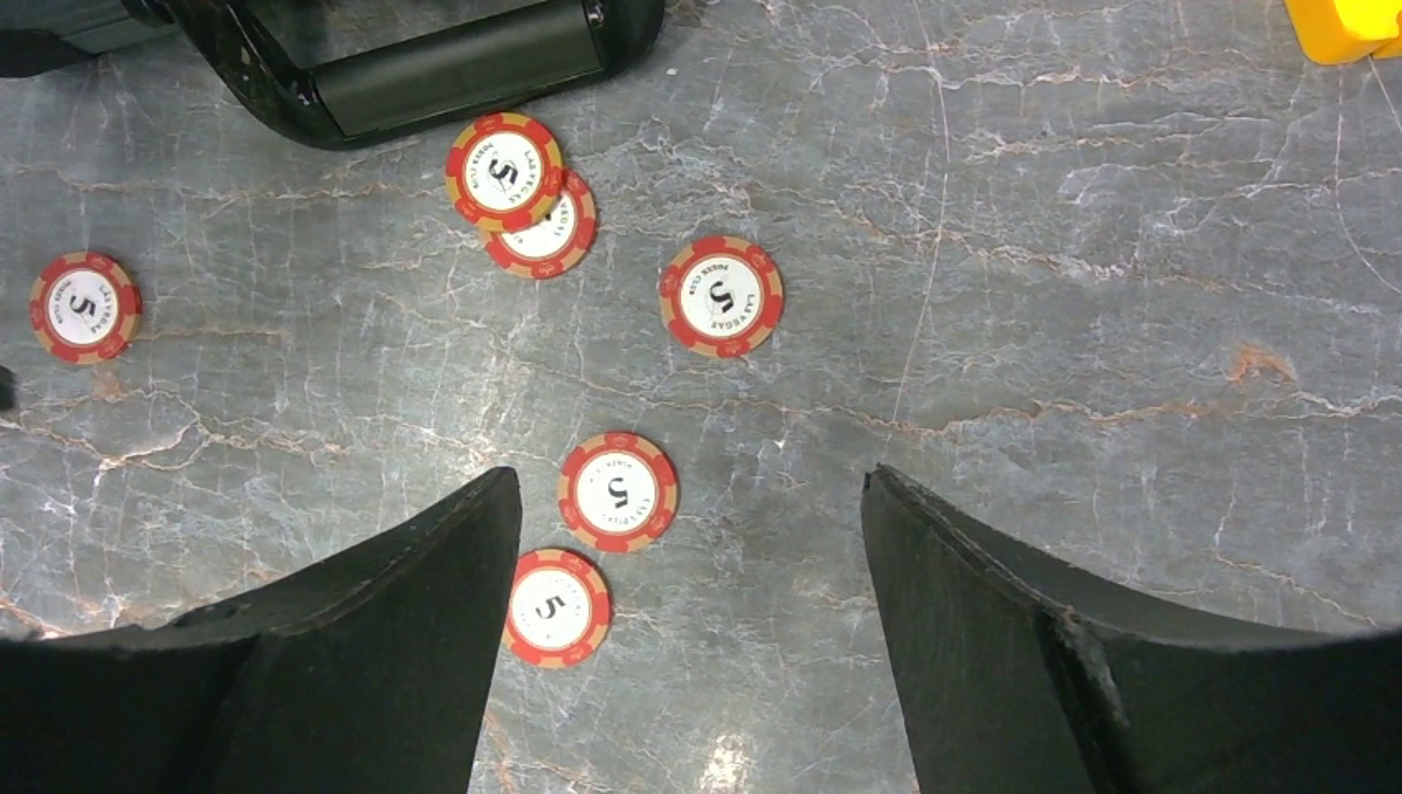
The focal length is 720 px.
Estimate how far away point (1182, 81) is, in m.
0.226
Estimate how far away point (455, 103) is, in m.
0.228
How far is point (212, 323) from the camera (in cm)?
24.9
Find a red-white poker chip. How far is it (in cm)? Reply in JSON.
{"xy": [562, 604], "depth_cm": 23.7}
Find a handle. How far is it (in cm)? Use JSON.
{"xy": [470, 70], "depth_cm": 22.2}
